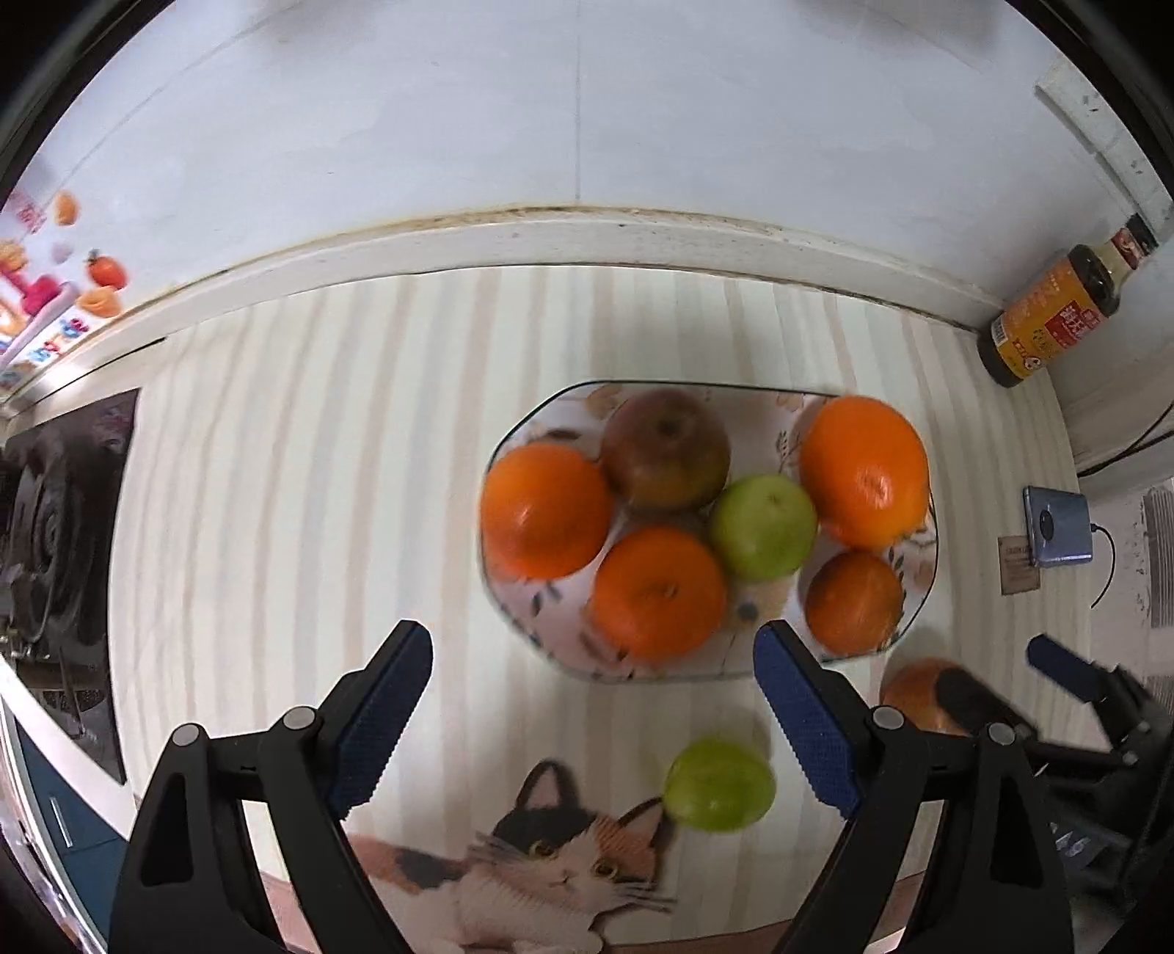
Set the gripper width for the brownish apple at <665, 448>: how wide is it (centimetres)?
That'd be about 6.0 cm.
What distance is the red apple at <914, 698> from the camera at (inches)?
7.5 in from the camera.
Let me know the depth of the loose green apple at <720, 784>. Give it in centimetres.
Around 17.7 cm.
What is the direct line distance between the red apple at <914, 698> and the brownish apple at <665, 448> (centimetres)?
Close to 20.6 cm.
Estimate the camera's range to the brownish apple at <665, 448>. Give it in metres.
Looks like 0.195 m.
